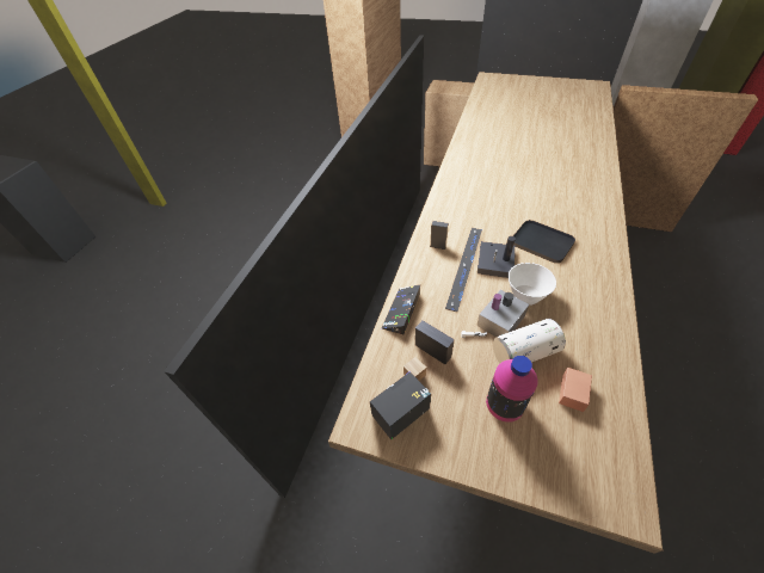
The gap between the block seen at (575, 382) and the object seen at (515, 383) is 6.2 centimetres.
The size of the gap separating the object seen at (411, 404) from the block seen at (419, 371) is 0.9 centimetres.
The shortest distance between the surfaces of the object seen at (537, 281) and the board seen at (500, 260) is 1.7 centimetres.
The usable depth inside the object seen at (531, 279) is 5.1 centimetres.
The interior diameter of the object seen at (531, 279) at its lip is 9.6 centimetres.
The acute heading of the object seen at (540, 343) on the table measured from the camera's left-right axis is 20 deg.
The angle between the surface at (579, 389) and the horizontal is 0 deg.
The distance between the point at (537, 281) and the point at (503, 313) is 14.6 centimetres.
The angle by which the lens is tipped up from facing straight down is 41 deg.
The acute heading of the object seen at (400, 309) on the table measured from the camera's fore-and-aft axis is 24 deg.
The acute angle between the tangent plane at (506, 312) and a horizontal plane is 2 deg.
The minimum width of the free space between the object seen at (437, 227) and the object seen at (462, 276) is 4.5 centimetres.
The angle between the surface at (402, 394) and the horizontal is 0 deg.
